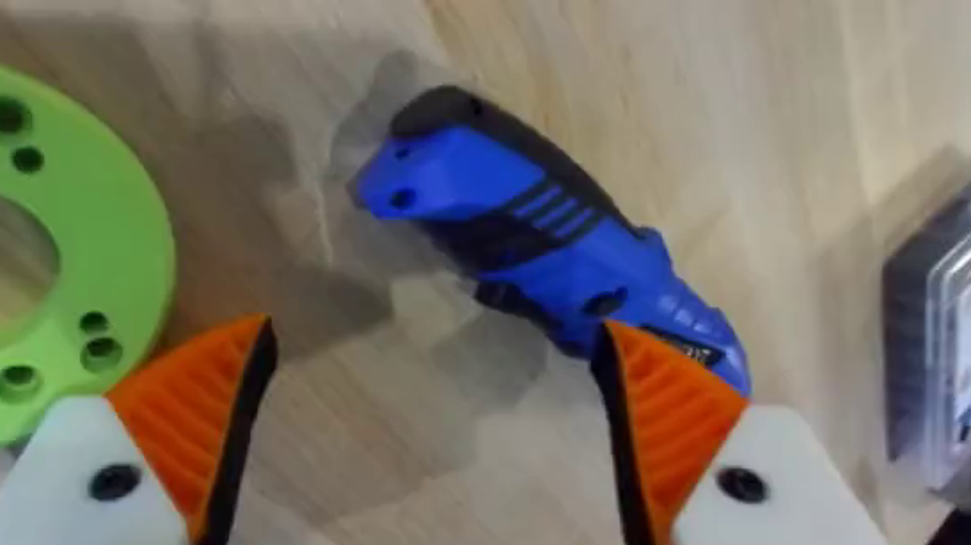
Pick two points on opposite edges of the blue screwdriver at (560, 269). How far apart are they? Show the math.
Physical span ~ 4.4 cm
Opposite edges: (524, 315), (614, 204)
Span in pixels = sqrt((614 - 524)**2 + (315 - 204)**2) = 143 px
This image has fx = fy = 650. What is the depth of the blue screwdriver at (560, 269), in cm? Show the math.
Depth = focal length * physical span / span in pixels = 650 * 4.4 / 143 = 20.0 cm
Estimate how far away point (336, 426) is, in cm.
22.4
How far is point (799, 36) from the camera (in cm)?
28.2
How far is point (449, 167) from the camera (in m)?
0.17
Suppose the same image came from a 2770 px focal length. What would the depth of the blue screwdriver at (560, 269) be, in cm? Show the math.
Depth = focal length * physical span / span in pixels = 2770 * 4.4 / 143 = 85.2 cm
